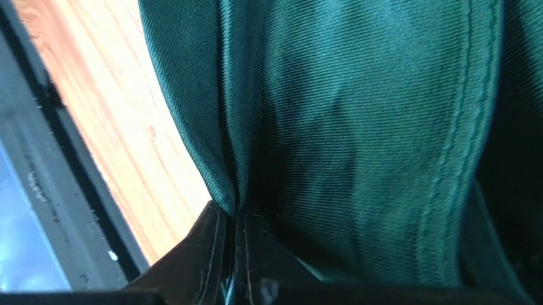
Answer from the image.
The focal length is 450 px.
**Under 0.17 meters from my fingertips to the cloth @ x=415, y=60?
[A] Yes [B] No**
[A]

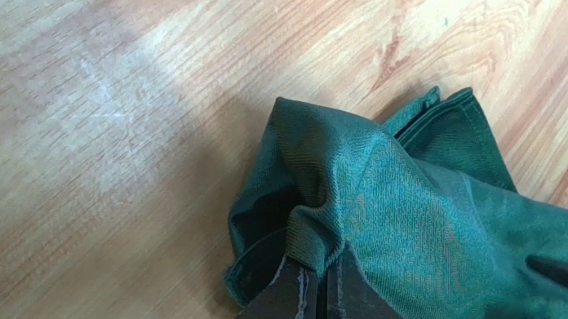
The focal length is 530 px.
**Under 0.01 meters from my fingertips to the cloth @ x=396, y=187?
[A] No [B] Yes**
[A]

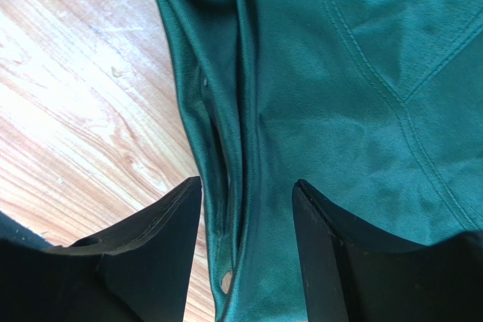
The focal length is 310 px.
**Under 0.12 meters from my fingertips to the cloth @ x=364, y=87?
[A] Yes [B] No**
[A]

